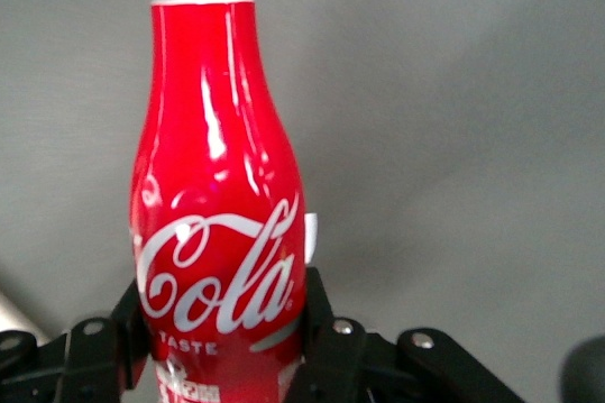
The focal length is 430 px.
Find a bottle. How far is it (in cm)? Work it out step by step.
Position in the image: (217, 190)
Endpoints: (136, 158), (293, 155)
Size in the image = sqrt((293 - 136)^2 + (158 - 155)^2) = 157 px
True size: about 4.0 cm
Depth = focal length * true size / size in the image = 430 * 4.0 / 157 = 11.0 cm
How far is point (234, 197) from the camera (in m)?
0.101
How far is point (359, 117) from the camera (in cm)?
20.5
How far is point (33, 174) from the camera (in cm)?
22.3
